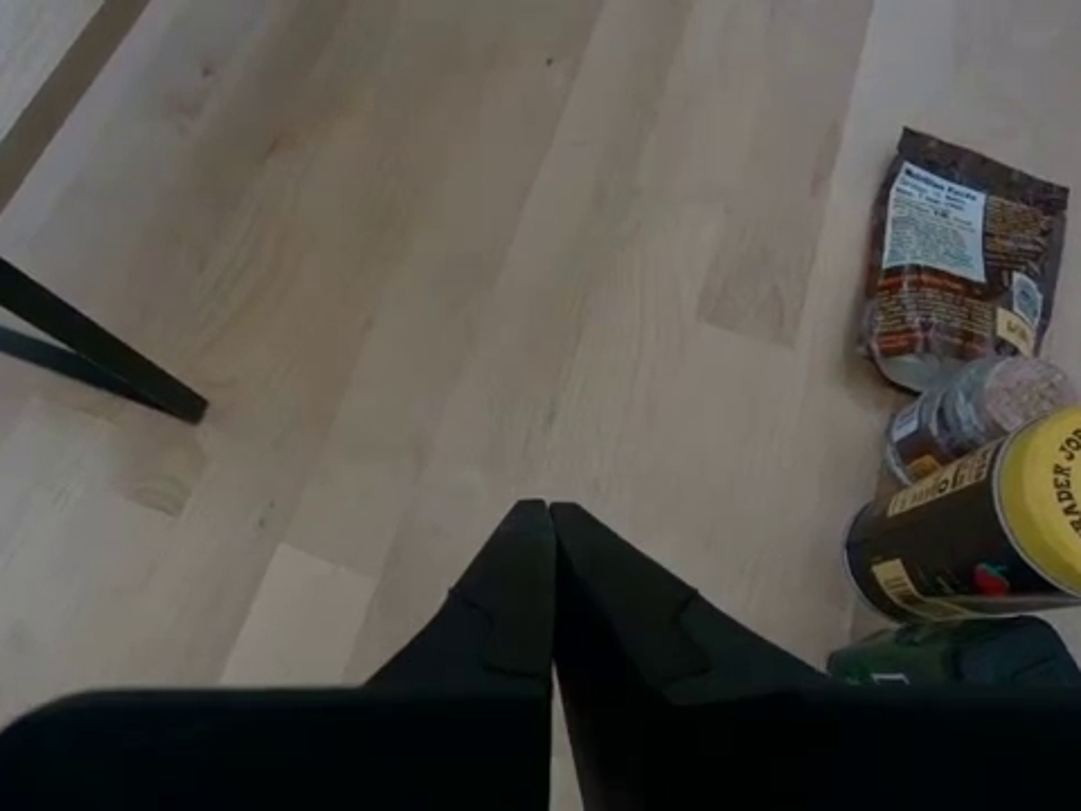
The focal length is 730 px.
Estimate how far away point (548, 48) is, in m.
0.366
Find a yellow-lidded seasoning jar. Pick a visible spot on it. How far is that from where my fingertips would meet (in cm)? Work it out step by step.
Where the fingertips would meet: pixel (554, 540), depth ≈ 11.0 cm
Yellow-lidded seasoning jar: pixel (1055, 521), depth ≈ 17.2 cm
Ahead = object depth − fingertip depth = 17.2 − 11.0 = 6.2 cm
Right of the fingertips ≈ 12.5 cm
Down from the fingertips ≈ 0.7 cm
Total distance = √(ahead² + right² + down²) = √(6.2² + 12.5² + 0.7²) = 14.0 cm
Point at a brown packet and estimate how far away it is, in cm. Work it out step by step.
Position in the image: (969, 217)
Opposite edges: (871, 253), (1056, 282)
Span in the image = √((1056 − 871)² + (282 − 253)²) = 187 px
Actual span ≈ 7.5 cm
Depth = focal length × actual span / span in the image = 730 × 7.5 / 187 = 29.3 cm
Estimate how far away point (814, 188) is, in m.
0.332
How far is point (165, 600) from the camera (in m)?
0.282
